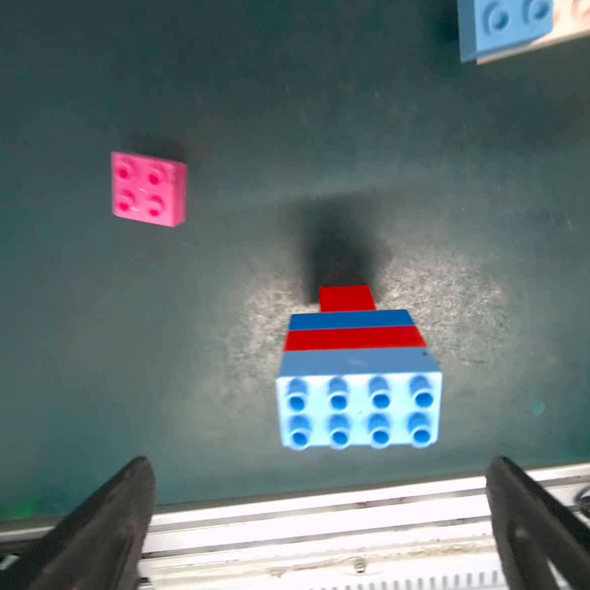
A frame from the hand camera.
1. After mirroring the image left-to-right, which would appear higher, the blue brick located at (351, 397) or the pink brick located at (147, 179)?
the pink brick
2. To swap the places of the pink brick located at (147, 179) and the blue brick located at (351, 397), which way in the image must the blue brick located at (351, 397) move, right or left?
left
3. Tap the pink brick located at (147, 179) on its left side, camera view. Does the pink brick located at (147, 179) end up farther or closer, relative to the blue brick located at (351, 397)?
closer
